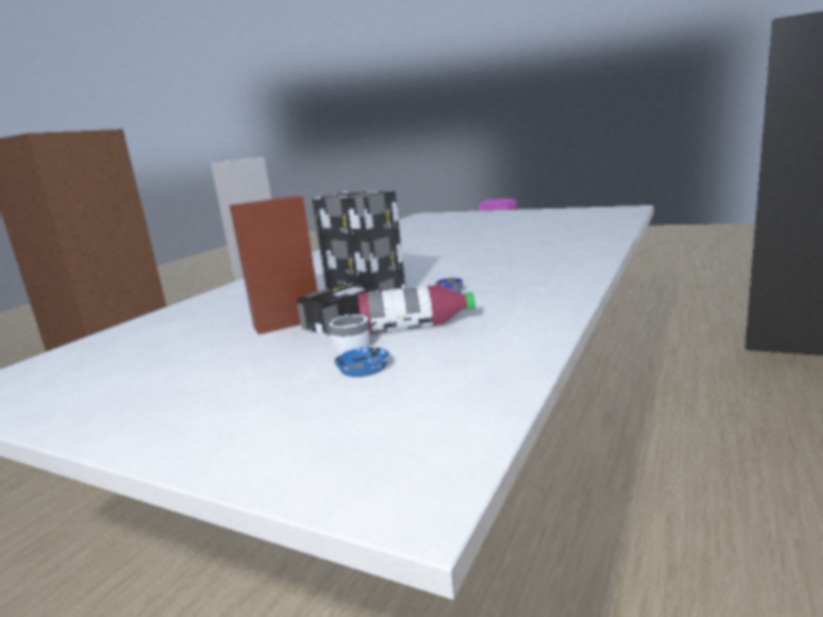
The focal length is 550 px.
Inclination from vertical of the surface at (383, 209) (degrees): 0°
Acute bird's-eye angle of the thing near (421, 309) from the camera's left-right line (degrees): 6°
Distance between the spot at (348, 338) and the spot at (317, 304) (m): 0.130 m
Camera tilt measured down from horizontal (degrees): 17°
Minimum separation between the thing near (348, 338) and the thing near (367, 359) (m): 0.011 m
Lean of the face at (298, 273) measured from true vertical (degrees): 0°
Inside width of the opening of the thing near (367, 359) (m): 0.076 m
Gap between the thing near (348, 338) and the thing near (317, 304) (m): 0.062 m
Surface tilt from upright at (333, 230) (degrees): 0°
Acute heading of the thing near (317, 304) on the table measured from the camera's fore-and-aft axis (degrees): 45°
